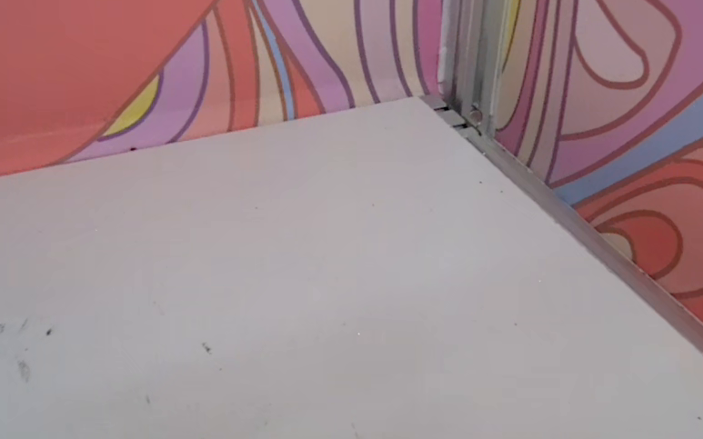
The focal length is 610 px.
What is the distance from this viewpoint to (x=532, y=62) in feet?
1.478

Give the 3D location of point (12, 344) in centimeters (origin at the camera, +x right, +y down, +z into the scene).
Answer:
(-14.7, 5.2, 28.0)

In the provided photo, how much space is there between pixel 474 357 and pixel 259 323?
0.100m

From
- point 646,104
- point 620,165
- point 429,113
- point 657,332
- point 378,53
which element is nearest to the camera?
point 657,332

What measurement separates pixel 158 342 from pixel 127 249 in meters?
0.071

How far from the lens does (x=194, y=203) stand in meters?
0.365

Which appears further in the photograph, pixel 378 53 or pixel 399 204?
pixel 378 53

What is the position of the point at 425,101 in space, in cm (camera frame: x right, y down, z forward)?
(6.2, -8.8, 50.5)

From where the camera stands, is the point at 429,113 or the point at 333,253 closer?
the point at 333,253

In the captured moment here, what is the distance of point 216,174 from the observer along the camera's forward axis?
0.388 metres

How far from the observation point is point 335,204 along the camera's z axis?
361 millimetres

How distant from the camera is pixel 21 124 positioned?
41.8 centimetres

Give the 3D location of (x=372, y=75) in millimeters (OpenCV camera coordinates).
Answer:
(18, -104, 494)

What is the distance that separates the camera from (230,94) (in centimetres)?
46.0

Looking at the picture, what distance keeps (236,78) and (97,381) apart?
25.0cm

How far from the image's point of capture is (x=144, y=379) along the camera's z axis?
26.2 cm

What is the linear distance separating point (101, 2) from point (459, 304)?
0.284 meters

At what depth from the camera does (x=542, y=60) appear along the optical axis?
43.9 cm

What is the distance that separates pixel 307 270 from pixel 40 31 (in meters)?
0.224

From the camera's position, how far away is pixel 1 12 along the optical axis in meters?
0.389

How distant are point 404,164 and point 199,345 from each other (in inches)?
6.99

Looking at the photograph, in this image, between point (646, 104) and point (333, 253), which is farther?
point (646, 104)

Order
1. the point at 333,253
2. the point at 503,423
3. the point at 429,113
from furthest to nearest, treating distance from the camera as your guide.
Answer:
the point at 429,113, the point at 333,253, the point at 503,423
